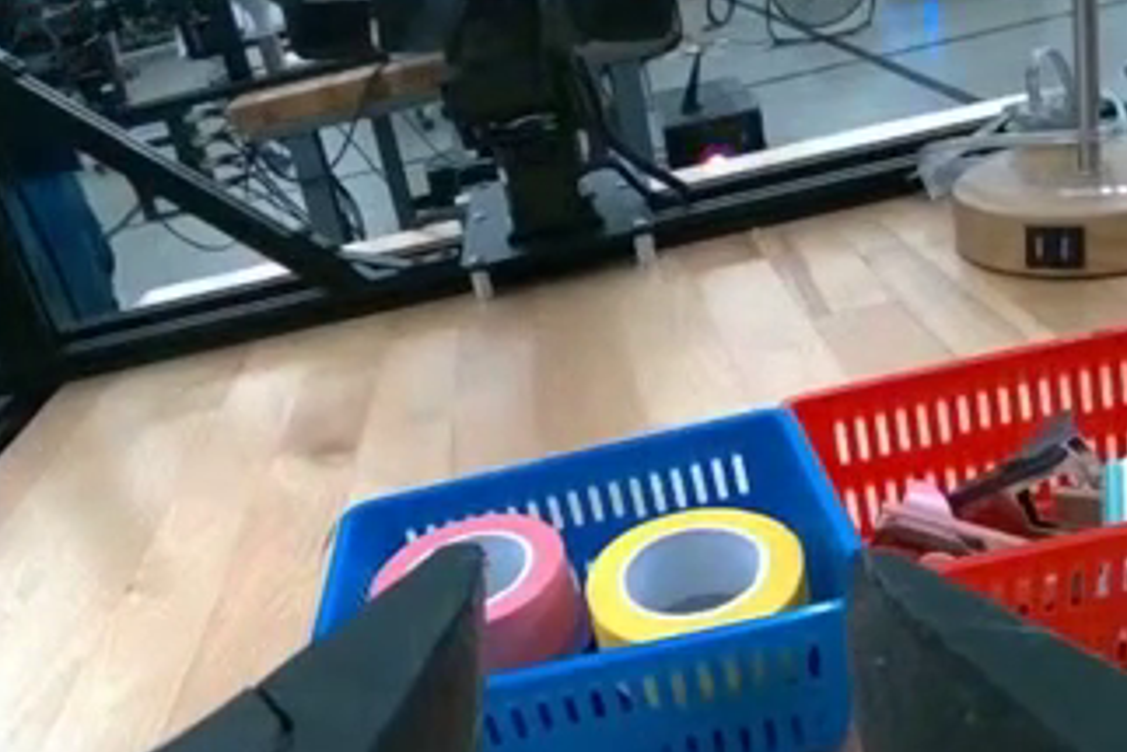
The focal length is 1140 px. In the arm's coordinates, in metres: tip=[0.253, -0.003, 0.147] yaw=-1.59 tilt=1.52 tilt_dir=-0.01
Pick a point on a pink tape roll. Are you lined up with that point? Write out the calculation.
Pink tape roll: at (540, 617)
Spot straight below the gripper: below the picture
Offset right in the picture ≈ -0.045 m
Offset up in the picture ≈ 0.179 m
Picture right, in the arm's axes = (cos(yaw), sin(yaw)) = (cos(-1.59), sin(-1.59)) = (-0.019, -1.000)
Picture up, in the arm's axes = (-sin(yaw), cos(yaw)) = (1.000, -0.019)
Move = offset right * picture right + offset up * picture up = -0.045 * (-0.019, -1.000) + 0.179 * (1.000, -0.019) = (0.180, 0.042) m
Target = tip + move = (0.253, -0.003) + (0.180, 0.042) = (0.433, 0.039) m
Length of the move = sqrt(0.180^2 + 0.042^2) = 0.185 m
Lined up (within 0.02 m)? 0.185 >= 0.02, so no
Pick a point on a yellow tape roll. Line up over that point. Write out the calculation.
Yellow tape roll: at (701, 568)
Spot straight below the gripper: below the picture
Offset right in the picture ≈ 0.001 m
Offset up in the picture ≈ 0.187 m
Picture right, in the arm's axes = (cos(yaw), sin(yaw)) = (cos(-1.59), sin(-1.59)) = (-0.019, -1.000)
Picture up, in the arm's axes = (-sin(yaw), cos(yaw)) = (1.000, -0.019)
Move = offset right * picture right + offset up * picture up = 0.001 * (-0.019, -1.000) + 0.187 * (1.000, -0.019) = (0.187, -0.005) m
Target = tip + move = (0.253, -0.003) + (0.187, -0.005) = (0.440, -0.008) m
Length of the move = sqrt(0.187^2 + (-0.005)^2) = 0.187 m
Already lined up (within 0.02 m)? 0.187 >= 0.02, so no
